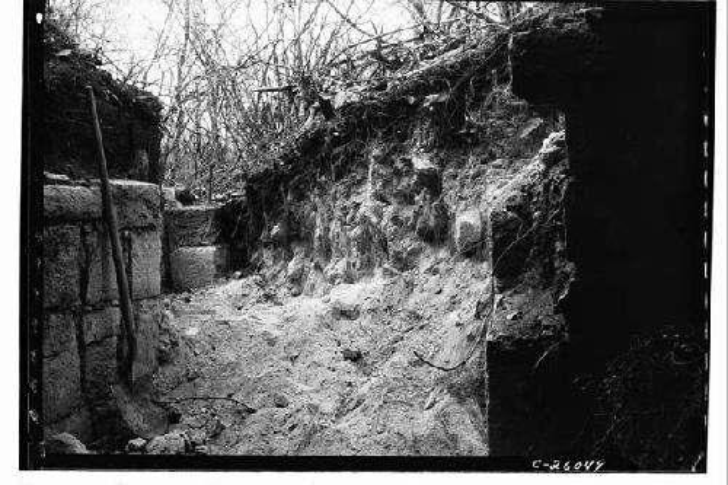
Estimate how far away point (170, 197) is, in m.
2.434
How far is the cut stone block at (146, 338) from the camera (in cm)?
238.1
